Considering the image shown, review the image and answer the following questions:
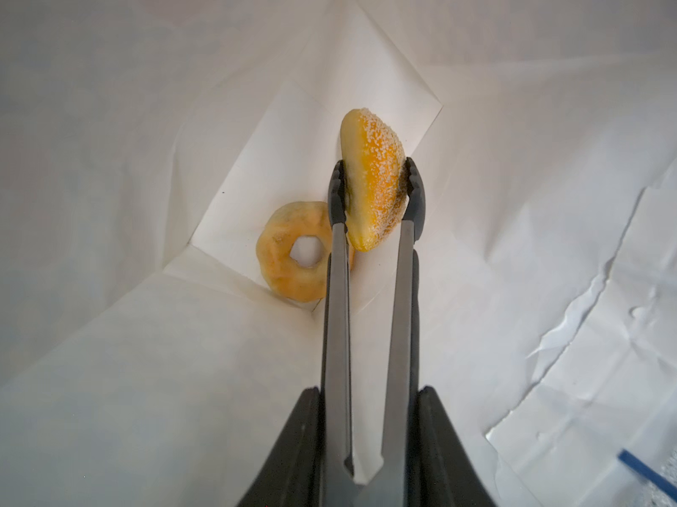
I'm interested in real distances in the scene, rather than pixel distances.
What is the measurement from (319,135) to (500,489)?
33.1cm

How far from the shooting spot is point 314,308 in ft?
0.965

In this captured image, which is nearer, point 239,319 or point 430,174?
point 239,319

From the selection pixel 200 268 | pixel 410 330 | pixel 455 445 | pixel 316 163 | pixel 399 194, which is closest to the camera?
pixel 455 445

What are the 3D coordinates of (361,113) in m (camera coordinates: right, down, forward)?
(0.014, -0.073, 0.156)

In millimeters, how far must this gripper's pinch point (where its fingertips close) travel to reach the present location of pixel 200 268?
211

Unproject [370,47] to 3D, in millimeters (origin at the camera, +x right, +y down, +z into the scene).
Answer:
(31, -177, 253)

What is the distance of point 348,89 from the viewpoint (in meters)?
0.267

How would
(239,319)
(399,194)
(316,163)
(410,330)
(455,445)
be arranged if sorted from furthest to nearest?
(316,163)
(239,319)
(399,194)
(410,330)
(455,445)

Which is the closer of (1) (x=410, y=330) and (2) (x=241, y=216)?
(1) (x=410, y=330)

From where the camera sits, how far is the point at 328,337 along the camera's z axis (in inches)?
3.68

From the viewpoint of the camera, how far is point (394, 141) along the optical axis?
15.3 centimetres

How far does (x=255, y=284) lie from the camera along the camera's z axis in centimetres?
28.3

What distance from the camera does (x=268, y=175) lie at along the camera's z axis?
10.89 inches

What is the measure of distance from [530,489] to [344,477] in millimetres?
244

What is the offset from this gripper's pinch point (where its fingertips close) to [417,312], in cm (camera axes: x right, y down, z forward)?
(1.9, -2.9, 0.2)

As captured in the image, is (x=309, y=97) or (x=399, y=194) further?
(x=309, y=97)

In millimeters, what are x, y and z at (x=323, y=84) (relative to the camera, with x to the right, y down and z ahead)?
(-12, -146, 260)

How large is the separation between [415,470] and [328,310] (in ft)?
0.160

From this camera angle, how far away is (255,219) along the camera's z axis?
0.285 m

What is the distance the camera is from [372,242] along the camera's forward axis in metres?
0.153

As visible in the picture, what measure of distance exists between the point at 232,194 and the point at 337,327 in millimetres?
214

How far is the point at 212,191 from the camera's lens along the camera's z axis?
26.1 cm

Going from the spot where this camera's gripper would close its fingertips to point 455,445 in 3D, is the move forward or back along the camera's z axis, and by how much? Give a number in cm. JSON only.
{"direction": "back", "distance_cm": 2.7}

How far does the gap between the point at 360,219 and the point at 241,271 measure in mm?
174

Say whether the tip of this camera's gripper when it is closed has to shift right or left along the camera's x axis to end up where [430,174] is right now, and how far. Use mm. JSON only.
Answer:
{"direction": "right", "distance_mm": 88}

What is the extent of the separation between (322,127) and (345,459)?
0.852 ft
